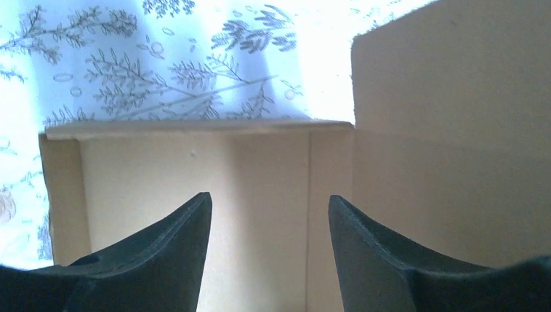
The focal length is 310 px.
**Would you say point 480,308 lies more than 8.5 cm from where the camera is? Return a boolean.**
False

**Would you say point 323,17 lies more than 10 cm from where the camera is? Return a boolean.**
True

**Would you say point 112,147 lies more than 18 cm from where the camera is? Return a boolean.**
True

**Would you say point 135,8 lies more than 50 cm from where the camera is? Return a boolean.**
False

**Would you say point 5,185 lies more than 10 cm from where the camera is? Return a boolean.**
True

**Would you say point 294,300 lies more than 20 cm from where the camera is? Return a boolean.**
True

